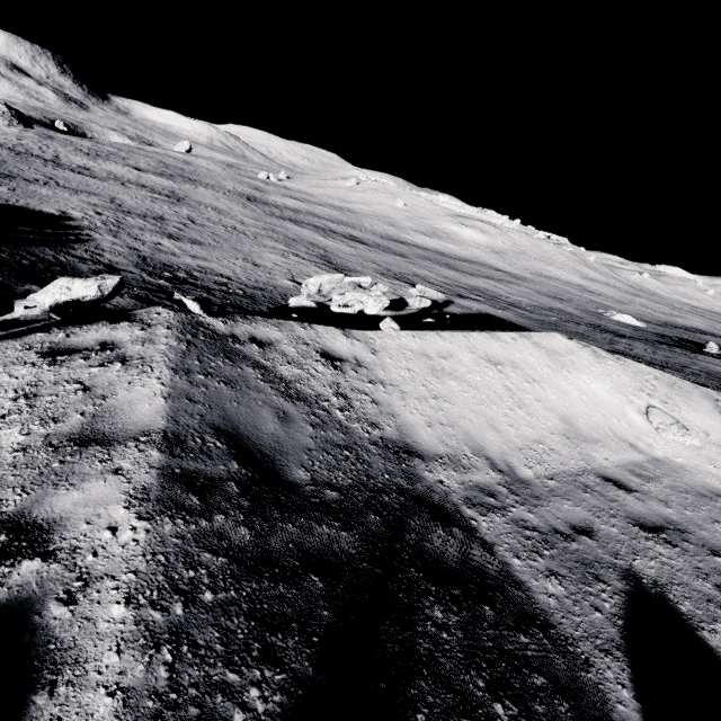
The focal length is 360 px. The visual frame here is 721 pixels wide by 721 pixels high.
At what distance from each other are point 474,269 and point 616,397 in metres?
62.1

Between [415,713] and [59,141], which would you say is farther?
[59,141]

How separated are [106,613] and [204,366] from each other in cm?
333

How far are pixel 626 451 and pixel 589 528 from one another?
11.1 ft

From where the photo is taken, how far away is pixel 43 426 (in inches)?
154

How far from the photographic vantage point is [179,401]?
435 cm

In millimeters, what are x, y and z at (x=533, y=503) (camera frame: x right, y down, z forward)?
(2666, 2197, 5559)

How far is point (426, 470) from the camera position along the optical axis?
555 cm

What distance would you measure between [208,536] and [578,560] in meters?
4.57

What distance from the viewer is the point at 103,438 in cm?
373

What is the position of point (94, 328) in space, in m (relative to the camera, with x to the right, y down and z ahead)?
(-4.22, -0.51, 5.71)

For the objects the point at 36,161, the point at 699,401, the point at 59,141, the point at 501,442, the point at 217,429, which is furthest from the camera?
the point at 59,141

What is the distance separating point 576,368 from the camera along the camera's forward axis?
31.0 feet

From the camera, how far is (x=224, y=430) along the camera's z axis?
429 centimetres

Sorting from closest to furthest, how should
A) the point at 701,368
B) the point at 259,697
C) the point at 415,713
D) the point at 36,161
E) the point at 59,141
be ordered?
the point at 259,697 < the point at 415,713 < the point at 701,368 < the point at 36,161 < the point at 59,141

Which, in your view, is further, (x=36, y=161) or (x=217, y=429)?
(x=36, y=161)

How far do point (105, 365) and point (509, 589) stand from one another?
18.8ft

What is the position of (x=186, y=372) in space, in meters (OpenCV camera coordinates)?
(-2.36, 0.16, 4.89)

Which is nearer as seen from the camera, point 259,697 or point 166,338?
point 259,697

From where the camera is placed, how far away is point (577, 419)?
8023 millimetres

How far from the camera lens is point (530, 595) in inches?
159

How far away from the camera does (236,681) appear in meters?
2.22

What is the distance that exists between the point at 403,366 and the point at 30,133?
9458cm
